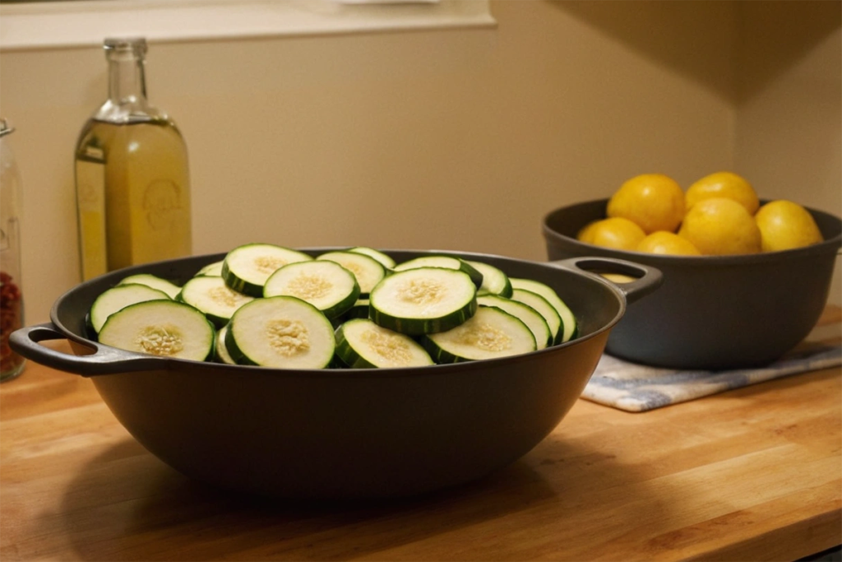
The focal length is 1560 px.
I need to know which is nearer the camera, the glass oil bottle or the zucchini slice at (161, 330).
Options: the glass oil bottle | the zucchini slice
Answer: the zucchini slice
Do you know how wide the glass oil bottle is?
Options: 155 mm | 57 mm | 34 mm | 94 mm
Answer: 94 mm
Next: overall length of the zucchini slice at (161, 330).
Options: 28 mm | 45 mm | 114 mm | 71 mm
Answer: 71 mm
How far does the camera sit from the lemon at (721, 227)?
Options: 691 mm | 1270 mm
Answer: 1270 mm
